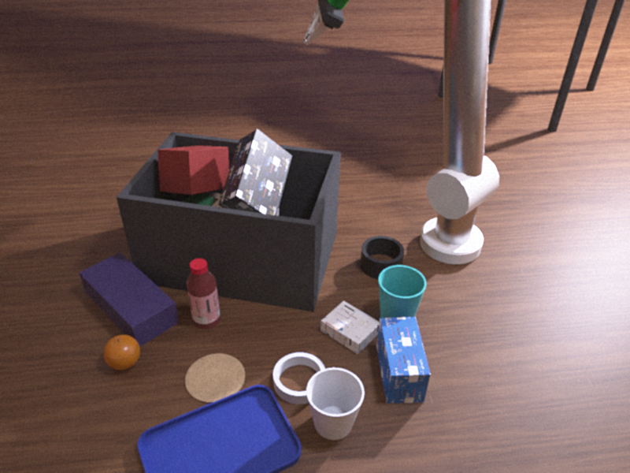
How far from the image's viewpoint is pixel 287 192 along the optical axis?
127.1cm

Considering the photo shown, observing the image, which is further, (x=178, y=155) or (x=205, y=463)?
(x=178, y=155)

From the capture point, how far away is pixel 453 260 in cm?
123.9

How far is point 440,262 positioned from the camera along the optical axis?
125.7 centimetres

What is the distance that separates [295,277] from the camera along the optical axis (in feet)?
3.554

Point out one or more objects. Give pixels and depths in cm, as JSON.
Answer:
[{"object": "bottle", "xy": [202, 296], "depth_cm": 103.6}, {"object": "box", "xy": [129, 298], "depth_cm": 107.5}]

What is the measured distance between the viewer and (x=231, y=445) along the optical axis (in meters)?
0.898

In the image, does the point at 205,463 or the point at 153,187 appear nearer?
the point at 205,463

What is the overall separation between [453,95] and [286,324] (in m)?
0.544

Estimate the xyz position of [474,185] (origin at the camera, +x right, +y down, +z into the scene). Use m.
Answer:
(0.323, -0.103, 1.141)

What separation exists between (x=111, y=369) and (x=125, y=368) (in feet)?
0.116

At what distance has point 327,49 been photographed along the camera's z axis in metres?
2.248

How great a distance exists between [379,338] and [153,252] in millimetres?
476

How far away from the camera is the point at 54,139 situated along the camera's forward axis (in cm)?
165.3

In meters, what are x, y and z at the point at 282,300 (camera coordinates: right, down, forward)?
(-0.066, 0.129, 1.130)

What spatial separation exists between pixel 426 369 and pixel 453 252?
371 mm

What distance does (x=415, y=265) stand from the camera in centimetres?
124.7
